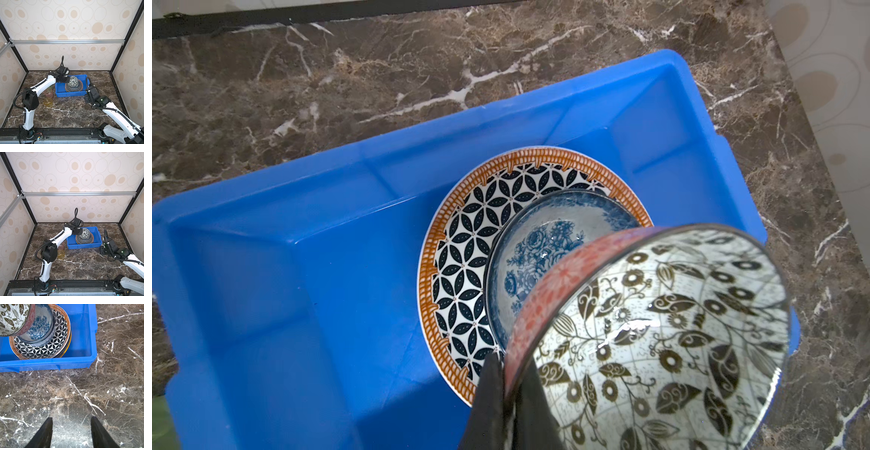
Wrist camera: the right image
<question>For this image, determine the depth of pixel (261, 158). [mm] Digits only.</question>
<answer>220</answer>
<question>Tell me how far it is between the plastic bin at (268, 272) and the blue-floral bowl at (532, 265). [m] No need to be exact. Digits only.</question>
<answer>0.19</answer>
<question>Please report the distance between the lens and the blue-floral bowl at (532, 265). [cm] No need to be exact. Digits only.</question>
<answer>20</answer>
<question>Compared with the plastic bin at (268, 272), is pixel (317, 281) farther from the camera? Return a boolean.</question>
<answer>True</answer>
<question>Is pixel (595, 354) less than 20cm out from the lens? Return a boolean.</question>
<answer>True</answer>
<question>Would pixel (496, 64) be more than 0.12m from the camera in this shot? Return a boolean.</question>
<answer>True</answer>
